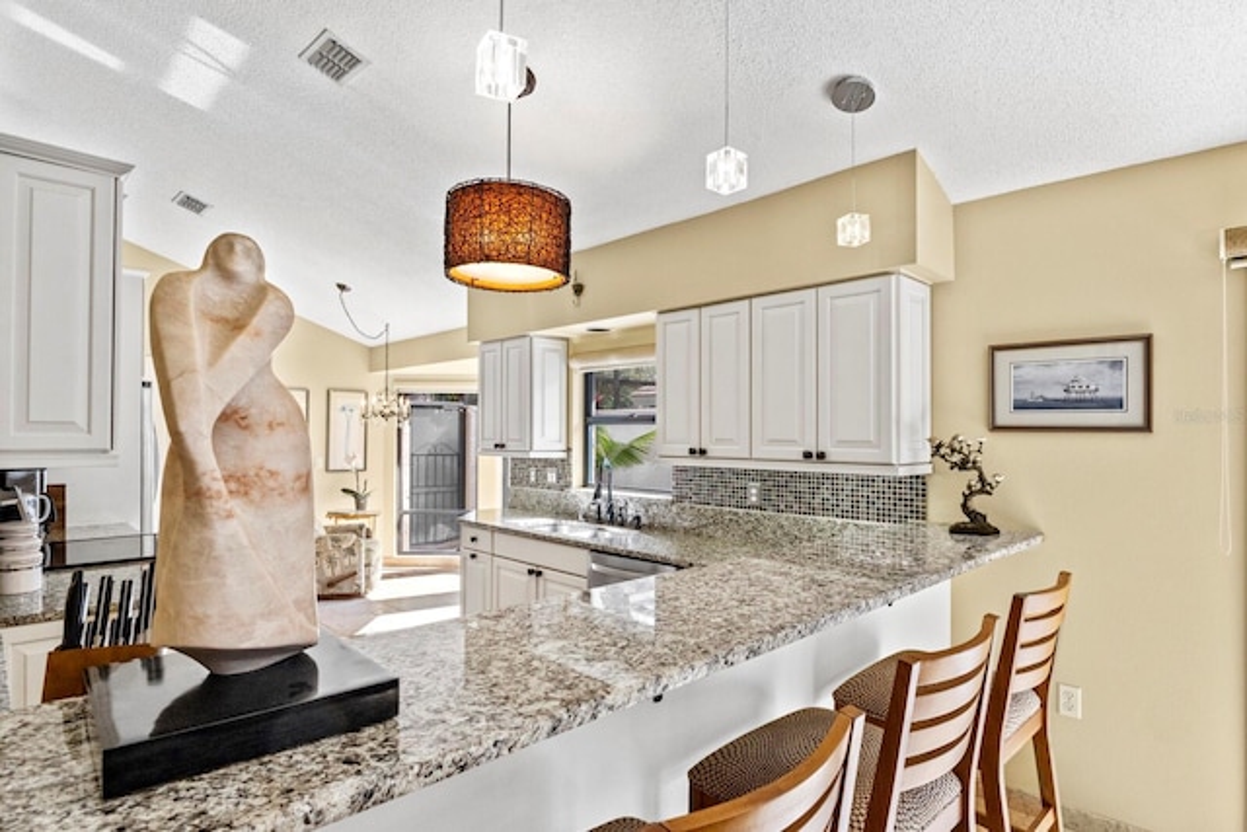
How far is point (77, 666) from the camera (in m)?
1.33
